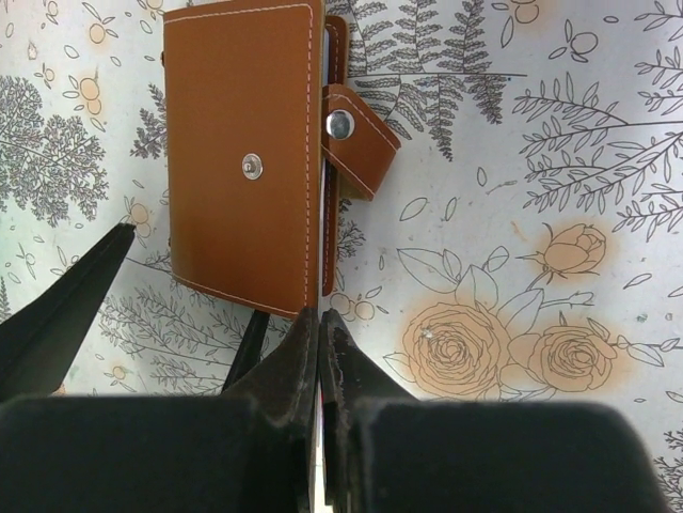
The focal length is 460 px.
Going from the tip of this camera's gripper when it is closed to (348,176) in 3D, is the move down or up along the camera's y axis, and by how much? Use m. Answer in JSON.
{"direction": "up", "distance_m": 0.046}

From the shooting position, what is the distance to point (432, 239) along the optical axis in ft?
0.566

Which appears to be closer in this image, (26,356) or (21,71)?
(26,356)

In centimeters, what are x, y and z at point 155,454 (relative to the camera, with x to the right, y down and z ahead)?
(-1.3, 1.3, 3.1)

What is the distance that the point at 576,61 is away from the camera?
0.144 m

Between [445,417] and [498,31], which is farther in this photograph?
[498,31]

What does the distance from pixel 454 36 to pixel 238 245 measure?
0.336 feet

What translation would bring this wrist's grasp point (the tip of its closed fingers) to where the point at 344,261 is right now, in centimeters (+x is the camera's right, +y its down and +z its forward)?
(0.8, -1.8, 3.7)

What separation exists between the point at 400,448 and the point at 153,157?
0.202 metres

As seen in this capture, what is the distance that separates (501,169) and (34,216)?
231mm

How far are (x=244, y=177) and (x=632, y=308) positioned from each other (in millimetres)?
138

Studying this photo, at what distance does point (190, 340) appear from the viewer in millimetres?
223

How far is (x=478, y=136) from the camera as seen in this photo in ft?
0.520

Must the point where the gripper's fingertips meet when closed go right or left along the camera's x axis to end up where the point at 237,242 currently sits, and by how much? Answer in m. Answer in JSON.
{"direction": "left", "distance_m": 0.032}

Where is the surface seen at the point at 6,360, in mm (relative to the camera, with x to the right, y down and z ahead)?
(-101, 31, 134)

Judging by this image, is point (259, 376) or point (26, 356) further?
point (26, 356)

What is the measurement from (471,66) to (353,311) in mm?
100

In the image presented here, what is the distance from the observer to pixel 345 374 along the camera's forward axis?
3.50 inches

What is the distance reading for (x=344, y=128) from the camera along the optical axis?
0.148 metres

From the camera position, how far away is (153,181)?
8.13 inches

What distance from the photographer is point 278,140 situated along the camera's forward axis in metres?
0.150

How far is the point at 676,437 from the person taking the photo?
163mm

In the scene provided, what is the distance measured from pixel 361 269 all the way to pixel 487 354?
5.8cm

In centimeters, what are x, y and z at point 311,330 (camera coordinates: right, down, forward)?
(-0.8, 1.9, 11.8)

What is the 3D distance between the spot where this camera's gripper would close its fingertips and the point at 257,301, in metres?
0.033

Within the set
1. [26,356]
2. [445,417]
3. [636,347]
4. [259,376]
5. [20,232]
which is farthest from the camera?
[20,232]

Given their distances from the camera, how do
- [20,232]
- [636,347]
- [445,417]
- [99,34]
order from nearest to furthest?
1. [445,417]
2. [636,347]
3. [99,34]
4. [20,232]
